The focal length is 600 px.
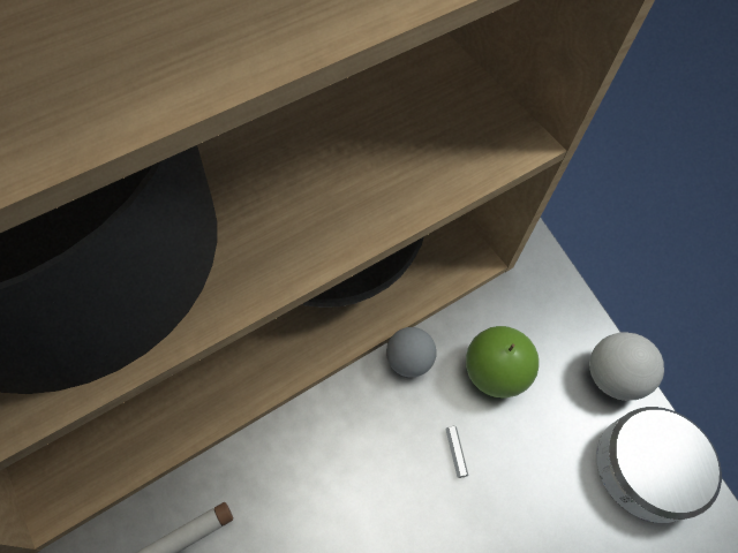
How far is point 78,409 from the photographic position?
1.055 ft

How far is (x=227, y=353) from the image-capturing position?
517mm

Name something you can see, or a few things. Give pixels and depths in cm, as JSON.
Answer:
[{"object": "ball", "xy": [626, 366], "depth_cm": 48.1}, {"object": "can", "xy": [659, 466], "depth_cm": 46.3}]

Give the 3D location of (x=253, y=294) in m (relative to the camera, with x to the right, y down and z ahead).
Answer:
(-0.070, 0.011, 0.359)

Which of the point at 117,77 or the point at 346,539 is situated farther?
the point at 346,539

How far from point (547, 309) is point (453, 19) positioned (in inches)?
14.69

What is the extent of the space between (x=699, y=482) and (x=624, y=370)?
0.314 feet

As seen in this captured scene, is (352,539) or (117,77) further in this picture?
(352,539)

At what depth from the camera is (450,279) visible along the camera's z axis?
1.840 ft

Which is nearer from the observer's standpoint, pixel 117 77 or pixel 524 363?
pixel 117 77

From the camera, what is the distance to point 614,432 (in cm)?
47.7

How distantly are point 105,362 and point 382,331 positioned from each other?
265 mm

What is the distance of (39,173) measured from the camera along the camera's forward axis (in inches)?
7.50

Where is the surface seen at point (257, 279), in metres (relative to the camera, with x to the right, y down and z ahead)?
(-0.068, 0.002, 0.364)

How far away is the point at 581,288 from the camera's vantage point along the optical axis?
57.3 centimetres

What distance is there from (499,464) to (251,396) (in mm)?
213

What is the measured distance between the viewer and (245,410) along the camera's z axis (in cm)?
49.4

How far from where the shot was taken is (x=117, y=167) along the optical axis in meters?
0.198
